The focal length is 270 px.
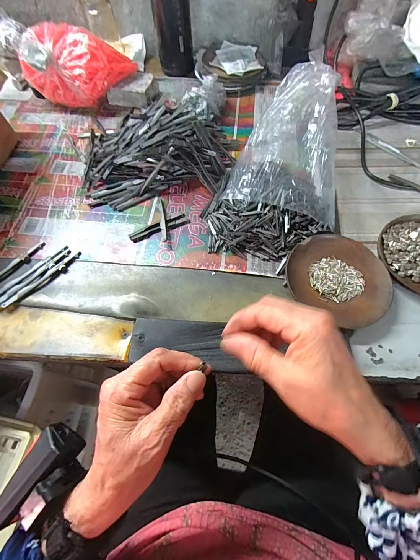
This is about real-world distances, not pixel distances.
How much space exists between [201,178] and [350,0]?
44.0cm

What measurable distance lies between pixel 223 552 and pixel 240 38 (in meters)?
0.787

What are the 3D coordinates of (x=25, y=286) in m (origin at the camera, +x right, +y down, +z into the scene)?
(-0.217, 0.007, 0.315)

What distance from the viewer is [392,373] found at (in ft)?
0.901

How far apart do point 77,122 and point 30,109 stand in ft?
0.338

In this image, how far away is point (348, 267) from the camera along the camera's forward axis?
1.039ft

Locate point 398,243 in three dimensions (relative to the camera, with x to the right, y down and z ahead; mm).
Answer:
(229, -44, 324)

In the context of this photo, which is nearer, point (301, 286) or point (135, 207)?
point (301, 286)

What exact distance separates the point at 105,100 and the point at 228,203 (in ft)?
1.077

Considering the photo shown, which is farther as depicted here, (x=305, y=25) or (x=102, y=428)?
(x=305, y=25)

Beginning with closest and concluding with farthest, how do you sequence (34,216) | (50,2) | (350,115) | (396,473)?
(396,473) → (34,216) → (350,115) → (50,2)

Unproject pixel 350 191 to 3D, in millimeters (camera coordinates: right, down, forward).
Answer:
(203, -128, 385)

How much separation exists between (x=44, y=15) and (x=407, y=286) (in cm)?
77.9

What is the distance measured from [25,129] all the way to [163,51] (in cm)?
28.4

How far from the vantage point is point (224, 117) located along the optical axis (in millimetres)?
462

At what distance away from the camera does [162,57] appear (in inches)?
19.87

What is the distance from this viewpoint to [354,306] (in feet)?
0.965

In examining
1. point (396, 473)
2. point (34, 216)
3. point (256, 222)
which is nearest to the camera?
point (396, 473)

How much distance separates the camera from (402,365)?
27.8cm

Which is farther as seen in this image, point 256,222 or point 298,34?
point 298,34

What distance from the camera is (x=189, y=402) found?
0.197 meters

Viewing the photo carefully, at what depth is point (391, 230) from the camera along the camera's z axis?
1.107 ft

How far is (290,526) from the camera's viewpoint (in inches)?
11.97
